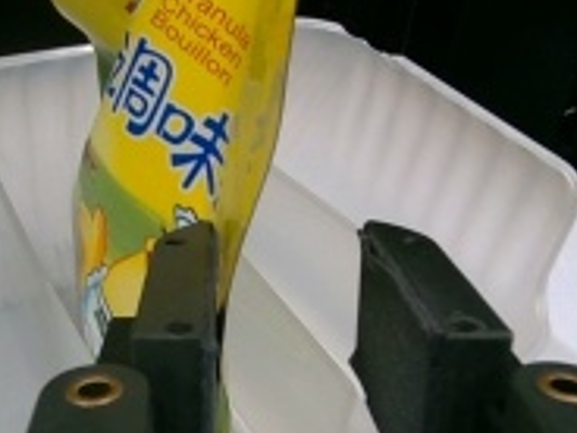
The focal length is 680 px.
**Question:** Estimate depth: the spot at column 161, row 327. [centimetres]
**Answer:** 7.2 centimetres

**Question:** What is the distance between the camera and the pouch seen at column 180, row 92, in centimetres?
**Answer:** 13.6 centimetres

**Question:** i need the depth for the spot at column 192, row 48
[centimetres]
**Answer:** 13.2 centimetres

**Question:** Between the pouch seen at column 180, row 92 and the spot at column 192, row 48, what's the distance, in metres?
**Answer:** 0.009 metres

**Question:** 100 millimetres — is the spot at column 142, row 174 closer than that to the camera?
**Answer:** no

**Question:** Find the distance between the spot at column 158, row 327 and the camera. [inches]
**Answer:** 2.8 inches

